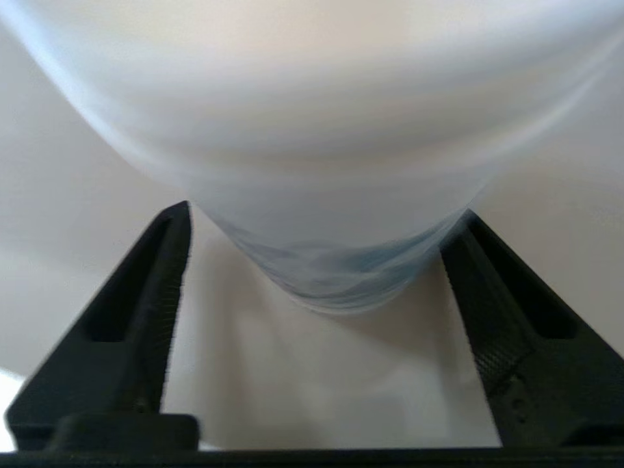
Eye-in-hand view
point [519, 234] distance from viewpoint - 5.6 inches
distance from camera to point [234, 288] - 5.6 inches
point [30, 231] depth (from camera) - 6.3 inches
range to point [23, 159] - 7.0 inches
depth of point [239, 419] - 4.9 inches
